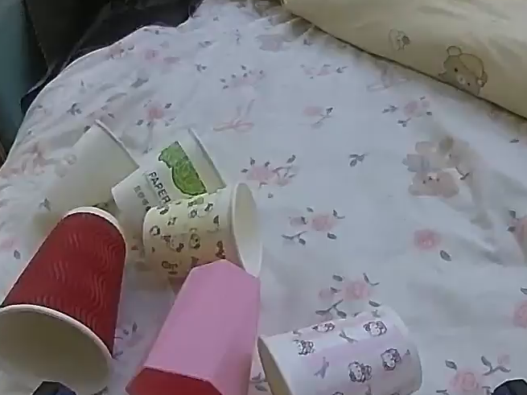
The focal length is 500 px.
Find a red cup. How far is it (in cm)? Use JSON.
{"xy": [51, 328], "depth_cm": 27.3}
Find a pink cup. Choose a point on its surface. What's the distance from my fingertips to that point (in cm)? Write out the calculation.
Where the fingertips would meet: pixel (287, 381), depth ~ 12.9 cm
Pink cup: pixel (193, 379), depth ~ 24.5 cm
Forward = object depth - fingertip depth = 24.5 - 12.9 = 11.6 cm
Right of the fingertips ~ -4.7 cm
Down from the fingertips ~ 3.2 cm
Total distance = sqrt(forward**2 + right**2 + down**2) = sqrt(11.6**2 + (-4.7)**2 + 3.2**2) = 12.9 cm
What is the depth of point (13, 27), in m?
0.56
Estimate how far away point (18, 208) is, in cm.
44.8
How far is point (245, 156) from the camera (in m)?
0.48
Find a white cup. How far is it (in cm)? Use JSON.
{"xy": [332, 376], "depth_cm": 23.4}
